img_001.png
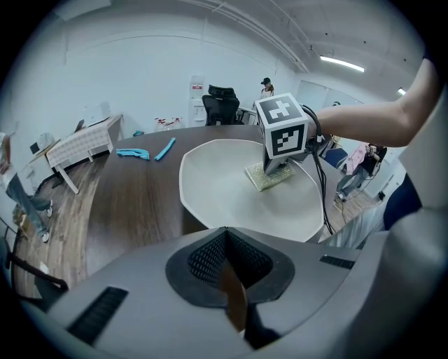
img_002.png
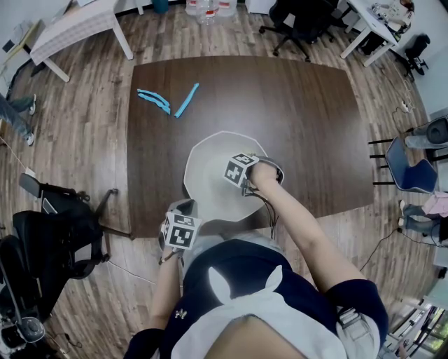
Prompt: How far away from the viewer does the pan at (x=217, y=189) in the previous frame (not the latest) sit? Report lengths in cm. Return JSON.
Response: {"result_cm": 26.8}

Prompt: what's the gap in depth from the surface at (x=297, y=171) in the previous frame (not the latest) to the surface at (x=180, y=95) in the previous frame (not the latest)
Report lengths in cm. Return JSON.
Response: {"result_cm": 156.7}

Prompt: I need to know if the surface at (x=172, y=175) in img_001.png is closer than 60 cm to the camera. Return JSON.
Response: {"result": true}

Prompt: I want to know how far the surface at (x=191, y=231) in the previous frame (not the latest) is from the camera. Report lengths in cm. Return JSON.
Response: {"result_cm": 19.0}

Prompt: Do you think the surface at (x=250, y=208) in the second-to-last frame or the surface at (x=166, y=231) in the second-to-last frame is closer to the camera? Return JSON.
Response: {"result": "surface at (x=166, y=231) in the second-to-last frame"}

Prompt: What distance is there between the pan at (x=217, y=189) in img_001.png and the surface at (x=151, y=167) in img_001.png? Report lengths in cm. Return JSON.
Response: {"result_cm": 23.3}

